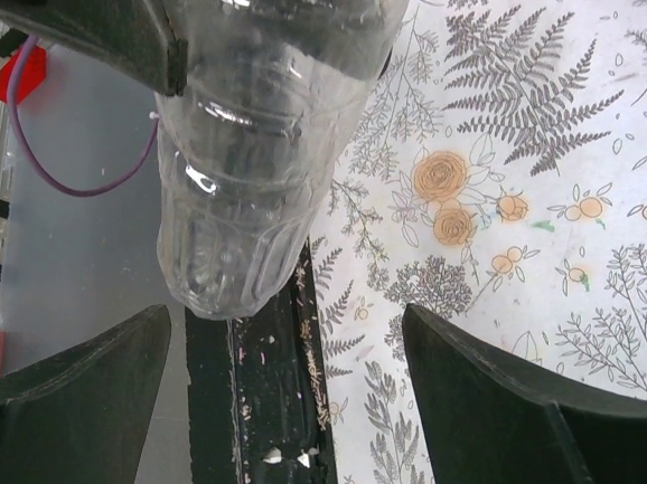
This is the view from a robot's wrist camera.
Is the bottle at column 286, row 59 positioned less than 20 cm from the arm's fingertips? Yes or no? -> yes
